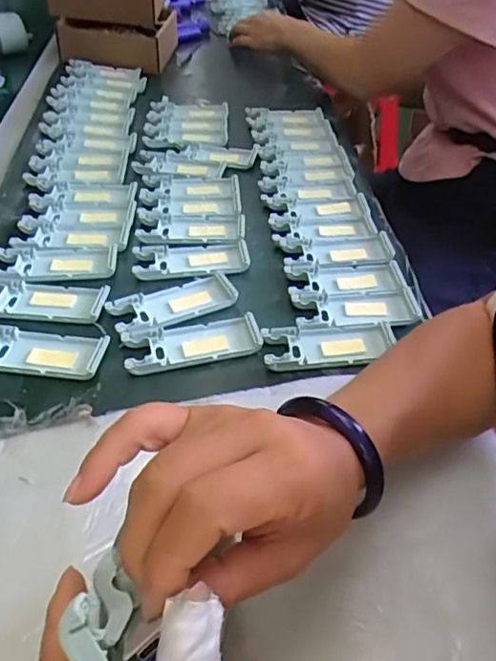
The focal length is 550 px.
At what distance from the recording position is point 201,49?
96.3cm

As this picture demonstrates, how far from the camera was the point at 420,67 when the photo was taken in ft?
2.286

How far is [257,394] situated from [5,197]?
37.5 centimetres

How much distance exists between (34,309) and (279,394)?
22.2 cm

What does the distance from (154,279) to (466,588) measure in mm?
348

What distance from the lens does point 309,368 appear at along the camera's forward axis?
1.385ft

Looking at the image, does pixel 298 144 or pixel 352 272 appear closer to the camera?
pixel 352 272

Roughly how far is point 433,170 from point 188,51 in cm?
48.6

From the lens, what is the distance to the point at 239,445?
208 mm

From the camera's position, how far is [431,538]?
0.313m

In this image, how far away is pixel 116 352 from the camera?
17.09 inches

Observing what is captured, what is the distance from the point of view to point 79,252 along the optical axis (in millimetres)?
528

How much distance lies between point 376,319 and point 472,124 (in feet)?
1.315

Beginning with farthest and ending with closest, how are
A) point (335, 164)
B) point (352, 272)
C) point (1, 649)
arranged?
1. point (335, 164)
2. point (352, 272)
3. point (1, 649)

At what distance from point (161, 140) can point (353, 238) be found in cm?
30.1

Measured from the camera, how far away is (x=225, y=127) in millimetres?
727

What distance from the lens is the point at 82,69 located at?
32.98 inches

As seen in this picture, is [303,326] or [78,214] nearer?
[303,326]

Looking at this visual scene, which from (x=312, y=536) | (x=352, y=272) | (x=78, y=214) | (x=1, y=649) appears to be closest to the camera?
(x=312, y=536)

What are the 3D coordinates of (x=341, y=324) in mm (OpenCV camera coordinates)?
(78, -5, 453)

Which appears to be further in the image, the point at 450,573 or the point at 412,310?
the point at 412,310

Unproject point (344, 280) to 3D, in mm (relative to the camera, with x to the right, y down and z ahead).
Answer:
(88, -46, 497)

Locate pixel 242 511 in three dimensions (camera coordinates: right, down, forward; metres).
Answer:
(-0.002, 0.062, 0.190)
